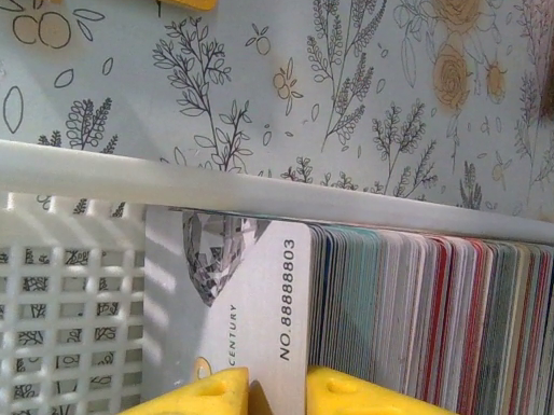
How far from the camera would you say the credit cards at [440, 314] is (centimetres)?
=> 11.5 centimetres
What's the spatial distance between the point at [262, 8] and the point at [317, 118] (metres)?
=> 0.042 metres
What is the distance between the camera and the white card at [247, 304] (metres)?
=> 0.091 metres
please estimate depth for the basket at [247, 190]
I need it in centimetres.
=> 10.1 centimetres
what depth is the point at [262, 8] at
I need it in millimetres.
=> 143 millimetres
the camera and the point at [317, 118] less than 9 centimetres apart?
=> nope
